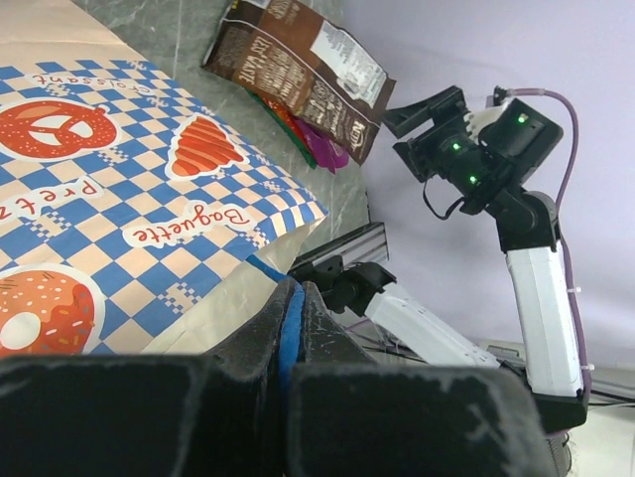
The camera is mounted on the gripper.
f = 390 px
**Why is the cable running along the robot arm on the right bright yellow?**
The cable along that arm isn't yellow; it is a dull purple.

**Is the blue strip at (288,343) at a shallower depth than the spot at (316,16)?**
yes

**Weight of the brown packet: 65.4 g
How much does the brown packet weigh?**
The brown packet weighs 65.4 g.

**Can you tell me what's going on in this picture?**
A robot's dark gripper is at a paper food bag on a grey marbled surface, with some colourful packets beyond it and another robot arm on the right.

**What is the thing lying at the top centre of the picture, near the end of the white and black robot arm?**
It is a brown packet with pale printing and a white label panel.

